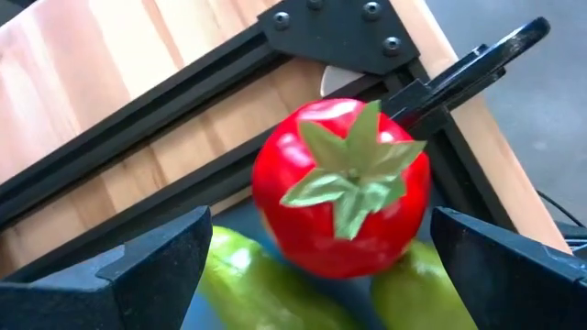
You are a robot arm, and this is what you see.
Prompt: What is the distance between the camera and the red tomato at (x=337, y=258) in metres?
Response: 0.102 m

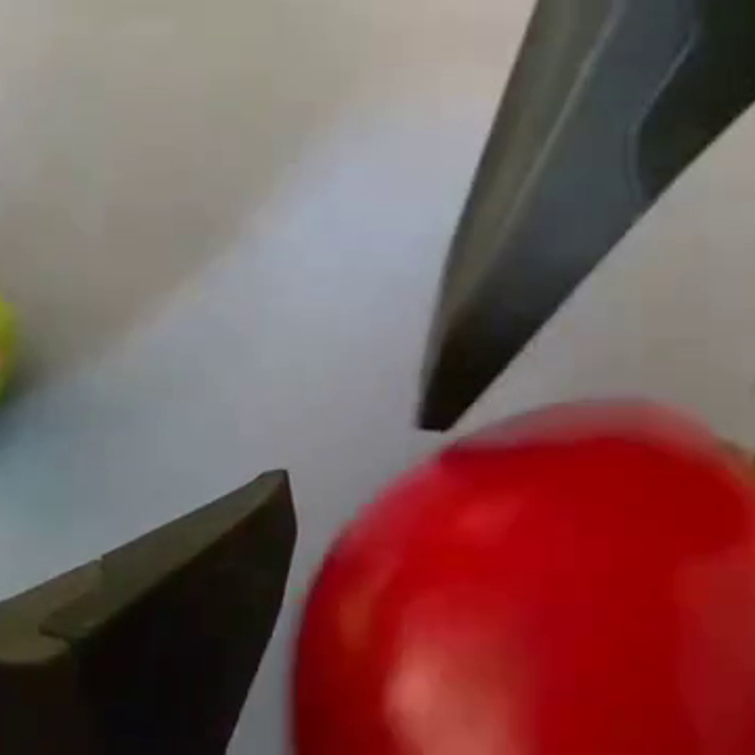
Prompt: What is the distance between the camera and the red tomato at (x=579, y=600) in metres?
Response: 0.065 m

